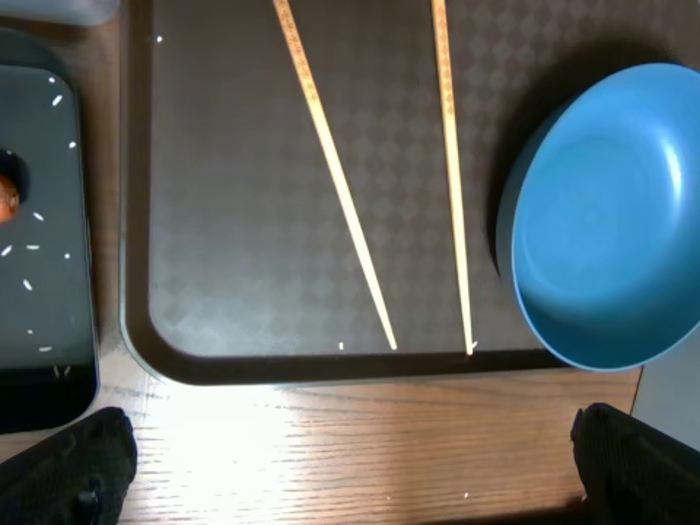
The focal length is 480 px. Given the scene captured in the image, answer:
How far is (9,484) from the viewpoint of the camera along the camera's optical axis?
0.07 metres

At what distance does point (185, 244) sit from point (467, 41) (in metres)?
0.21

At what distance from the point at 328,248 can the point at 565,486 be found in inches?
12.25

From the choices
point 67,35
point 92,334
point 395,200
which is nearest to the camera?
point 67,35

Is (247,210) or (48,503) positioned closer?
(48,503)

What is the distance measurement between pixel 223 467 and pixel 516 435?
23.0 cm

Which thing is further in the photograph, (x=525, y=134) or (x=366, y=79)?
(x=525, y=134)

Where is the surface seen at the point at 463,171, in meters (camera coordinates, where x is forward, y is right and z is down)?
(0.311, 0.074, -0.060)

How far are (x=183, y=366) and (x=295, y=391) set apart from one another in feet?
0.25

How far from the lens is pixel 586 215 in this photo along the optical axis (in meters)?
0.35

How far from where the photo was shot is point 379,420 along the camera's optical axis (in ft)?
1.12

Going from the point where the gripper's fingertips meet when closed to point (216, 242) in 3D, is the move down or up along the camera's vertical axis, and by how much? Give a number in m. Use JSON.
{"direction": "up", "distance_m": 0.045}

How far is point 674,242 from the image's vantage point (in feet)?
1.19

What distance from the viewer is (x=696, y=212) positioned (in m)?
0.35

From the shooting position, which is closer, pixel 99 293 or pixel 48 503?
pixel 48 503

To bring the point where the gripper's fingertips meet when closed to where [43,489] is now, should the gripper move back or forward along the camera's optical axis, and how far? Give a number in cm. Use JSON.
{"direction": "back", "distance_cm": 2.4}

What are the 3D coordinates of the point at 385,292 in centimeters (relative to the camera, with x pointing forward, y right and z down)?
(31.4, 2.4, 2.0)

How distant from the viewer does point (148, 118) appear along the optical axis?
0.821 feet

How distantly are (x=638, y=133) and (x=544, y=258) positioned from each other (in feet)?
0.37

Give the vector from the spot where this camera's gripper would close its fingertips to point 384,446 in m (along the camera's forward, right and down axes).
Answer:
(0.251, 0.026, 0.101)

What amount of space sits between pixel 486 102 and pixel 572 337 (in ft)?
0.58

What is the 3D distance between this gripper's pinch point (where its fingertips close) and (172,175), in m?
0.21

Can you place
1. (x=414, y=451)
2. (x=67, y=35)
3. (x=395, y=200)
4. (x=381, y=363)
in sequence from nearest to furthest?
(x=67, y=35) < (x=395, y=200) < (x=381, y=363) < (x=414, y=451)

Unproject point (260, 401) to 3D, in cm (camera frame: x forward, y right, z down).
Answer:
(31.0, -5.9, 9.1)

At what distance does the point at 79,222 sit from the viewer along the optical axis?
0.827 feet

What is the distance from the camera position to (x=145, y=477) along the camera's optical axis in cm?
29.8

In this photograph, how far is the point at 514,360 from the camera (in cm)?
35.5
